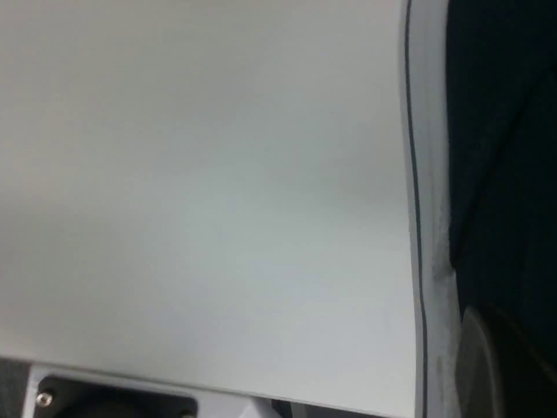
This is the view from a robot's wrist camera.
For this image, determine the depth of point 11,21. Answer in millimetres. Number only.

267

For this image, determine the depth of point 212,184. Answer in millimetres. Number only.

278

For this image, determine the depth of point 323,352. Answer in millimetres. Number only.

289

For this image, determine the depth of point 43,355. Answer in millimetres. Number only.

278

For this image, determine the depth of point 313,29. Answer in millimetres. Number only.

277

For this image, determine the depth of point 3,368. Answer in millimetres. Number only.

278

